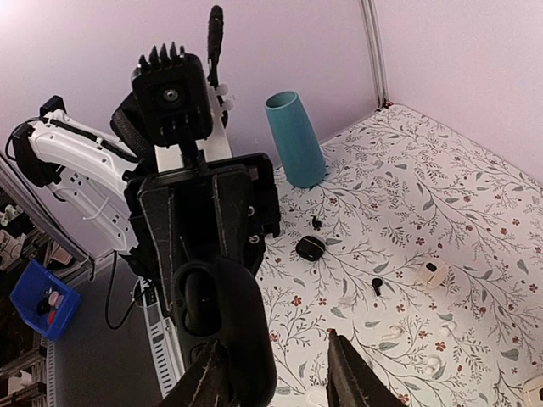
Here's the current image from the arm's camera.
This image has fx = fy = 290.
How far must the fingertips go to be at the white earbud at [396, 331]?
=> 37.4cm
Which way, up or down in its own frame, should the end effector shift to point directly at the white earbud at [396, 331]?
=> down
